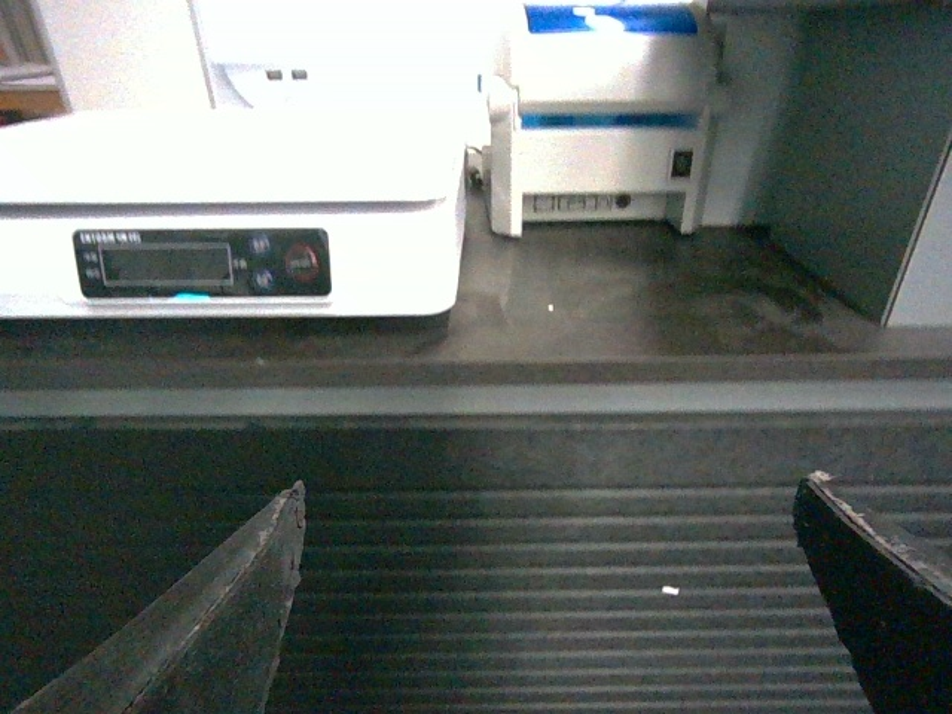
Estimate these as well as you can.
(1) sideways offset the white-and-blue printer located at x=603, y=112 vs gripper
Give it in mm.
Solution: 71 millimetres right.
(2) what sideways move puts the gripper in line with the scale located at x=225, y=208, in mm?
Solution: 144 millimetres left.
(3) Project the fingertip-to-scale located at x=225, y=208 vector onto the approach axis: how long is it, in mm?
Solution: 224 millimetres.
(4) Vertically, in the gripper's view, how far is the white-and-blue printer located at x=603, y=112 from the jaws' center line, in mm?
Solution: 12 millimetres up.
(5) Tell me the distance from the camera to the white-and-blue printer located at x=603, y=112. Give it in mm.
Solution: 448 millimetres.
